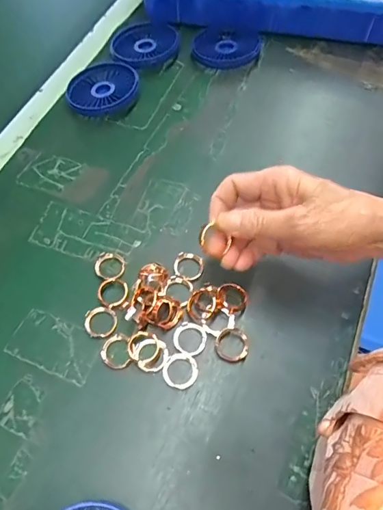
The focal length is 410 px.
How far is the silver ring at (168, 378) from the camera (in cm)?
33.5
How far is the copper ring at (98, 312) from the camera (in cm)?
35.5
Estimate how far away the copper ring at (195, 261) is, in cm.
37.8
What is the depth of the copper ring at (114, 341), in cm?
34.1
